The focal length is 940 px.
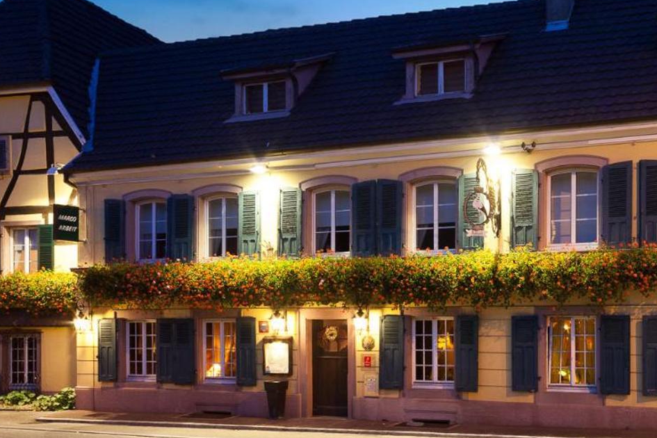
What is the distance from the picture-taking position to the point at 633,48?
19526mm

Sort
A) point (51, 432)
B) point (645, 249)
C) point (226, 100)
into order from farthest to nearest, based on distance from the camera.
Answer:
point (226, 100) > point (51, 432) > point (645, 249)

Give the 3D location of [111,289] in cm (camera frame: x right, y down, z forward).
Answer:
(-507, 164, 2287)

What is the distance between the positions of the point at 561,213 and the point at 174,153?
9.65 metres

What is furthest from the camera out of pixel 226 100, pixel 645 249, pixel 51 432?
pixel 226 100

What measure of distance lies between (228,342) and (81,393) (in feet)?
13.7

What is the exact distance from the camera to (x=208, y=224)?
75.7ft

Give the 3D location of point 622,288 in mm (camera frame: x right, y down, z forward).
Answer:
(5573, 1318, 17407)

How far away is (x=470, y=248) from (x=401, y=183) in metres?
2.19

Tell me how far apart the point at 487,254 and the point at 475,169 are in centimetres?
200

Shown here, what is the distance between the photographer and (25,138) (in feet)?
85.0

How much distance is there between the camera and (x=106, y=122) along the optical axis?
84.1ft

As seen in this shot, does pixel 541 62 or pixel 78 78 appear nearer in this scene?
pixel 541 62

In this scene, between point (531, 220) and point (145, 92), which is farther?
point (145, 92)

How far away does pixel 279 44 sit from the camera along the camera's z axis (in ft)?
83.5

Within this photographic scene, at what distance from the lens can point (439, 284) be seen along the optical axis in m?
18.9

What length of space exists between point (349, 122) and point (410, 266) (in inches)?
165

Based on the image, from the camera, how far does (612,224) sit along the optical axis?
710 inches

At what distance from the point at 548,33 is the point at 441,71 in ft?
8.79

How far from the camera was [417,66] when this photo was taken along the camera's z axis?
70.8 feet

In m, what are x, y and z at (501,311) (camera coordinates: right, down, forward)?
(3.57, 1.91, 19.18)

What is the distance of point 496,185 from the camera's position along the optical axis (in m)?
19.3

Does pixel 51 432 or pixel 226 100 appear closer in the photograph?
pixel 51 432
